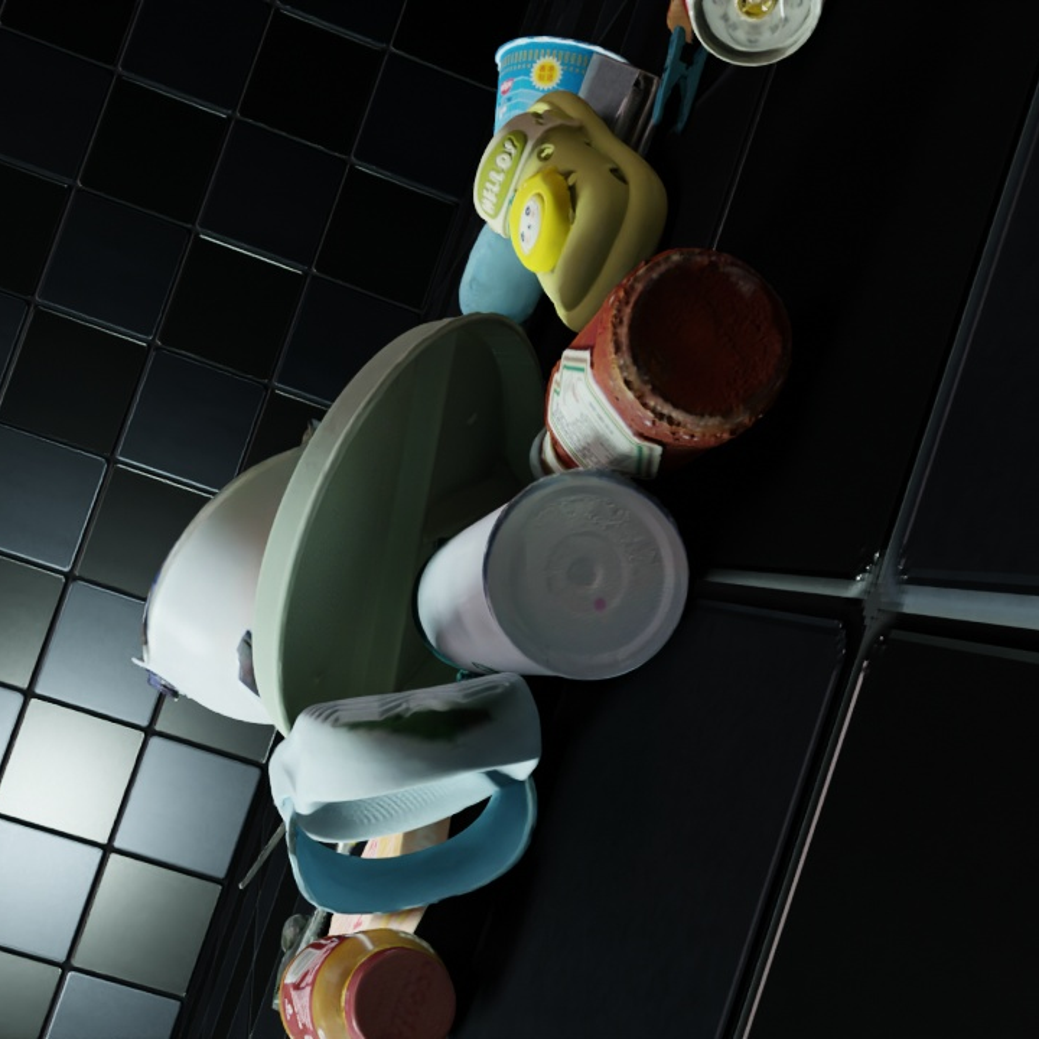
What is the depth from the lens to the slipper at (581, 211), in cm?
70.4
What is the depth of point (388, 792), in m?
0.46
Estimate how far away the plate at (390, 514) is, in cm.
63.0
